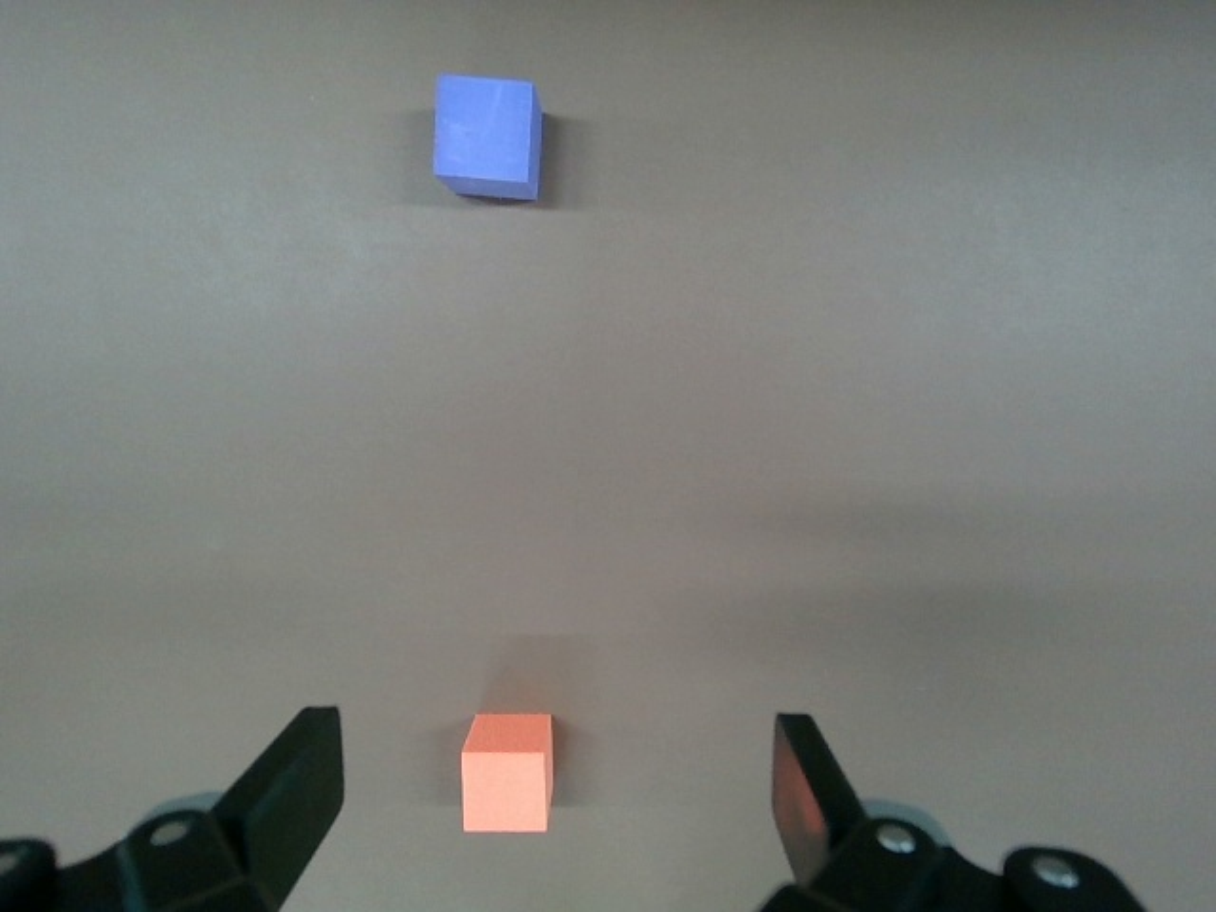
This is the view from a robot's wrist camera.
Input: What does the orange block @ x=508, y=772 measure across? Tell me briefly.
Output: 6.7 centimetres
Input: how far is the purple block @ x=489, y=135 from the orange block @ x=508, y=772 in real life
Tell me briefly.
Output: About 43.4 centimetres apart.
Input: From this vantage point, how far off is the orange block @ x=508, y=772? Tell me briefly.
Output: Close to 52.8 centimetres.
